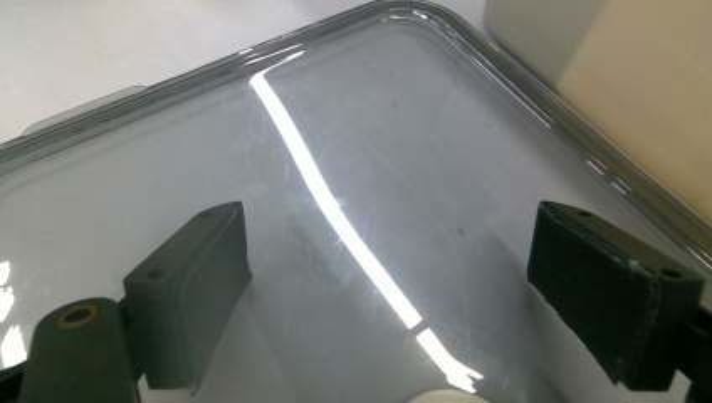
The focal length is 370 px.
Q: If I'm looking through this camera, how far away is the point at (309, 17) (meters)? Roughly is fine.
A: 0.16 meters.
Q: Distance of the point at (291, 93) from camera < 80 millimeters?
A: No.
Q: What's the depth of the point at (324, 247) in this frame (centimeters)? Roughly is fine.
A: 11 centimeters.
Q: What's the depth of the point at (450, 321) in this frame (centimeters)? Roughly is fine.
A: 10 centimeters.
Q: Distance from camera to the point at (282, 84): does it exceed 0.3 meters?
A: No.
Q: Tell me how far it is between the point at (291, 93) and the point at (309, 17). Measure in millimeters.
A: 48 millimeters.
